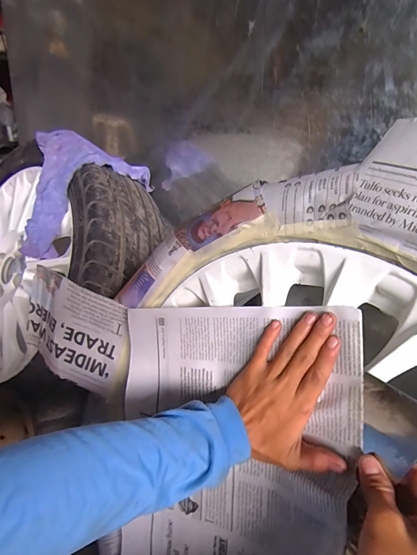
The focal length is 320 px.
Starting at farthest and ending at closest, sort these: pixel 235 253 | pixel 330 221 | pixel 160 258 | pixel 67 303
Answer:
pixel 67 303, pixel 160 258, pixel 235 253, pixel 330 221

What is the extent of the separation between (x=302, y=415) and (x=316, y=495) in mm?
63

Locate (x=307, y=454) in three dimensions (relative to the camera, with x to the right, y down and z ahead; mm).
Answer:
(87, 155, 277)

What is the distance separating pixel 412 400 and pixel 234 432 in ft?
0.493

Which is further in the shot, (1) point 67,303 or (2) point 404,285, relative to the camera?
(1) point 67,303

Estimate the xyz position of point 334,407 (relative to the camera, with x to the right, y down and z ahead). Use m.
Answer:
(0.113, 0.116, 0.283)

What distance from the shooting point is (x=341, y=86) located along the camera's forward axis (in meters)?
0.429

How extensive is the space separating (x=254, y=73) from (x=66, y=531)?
1.975 ft

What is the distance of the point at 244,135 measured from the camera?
1.779 feet

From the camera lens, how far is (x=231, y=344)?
0.355m

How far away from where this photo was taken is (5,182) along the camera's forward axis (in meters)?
0.738

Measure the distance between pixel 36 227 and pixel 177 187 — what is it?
0.307 m

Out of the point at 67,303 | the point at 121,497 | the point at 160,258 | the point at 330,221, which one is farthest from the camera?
the point at 67,303

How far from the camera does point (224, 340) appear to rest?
36.0cm

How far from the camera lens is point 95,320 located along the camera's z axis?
1.465 feet

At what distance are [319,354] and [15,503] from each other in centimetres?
25.4

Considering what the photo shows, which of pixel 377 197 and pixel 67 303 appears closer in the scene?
pixel 377 197

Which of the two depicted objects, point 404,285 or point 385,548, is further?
point 404,285

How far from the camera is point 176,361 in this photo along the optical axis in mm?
385

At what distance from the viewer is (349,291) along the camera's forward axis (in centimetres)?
29.6

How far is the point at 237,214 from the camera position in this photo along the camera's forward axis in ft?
1.147

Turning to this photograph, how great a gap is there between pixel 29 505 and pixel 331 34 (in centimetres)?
59.4

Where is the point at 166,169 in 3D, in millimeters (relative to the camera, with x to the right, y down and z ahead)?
(-97, -248, 722)
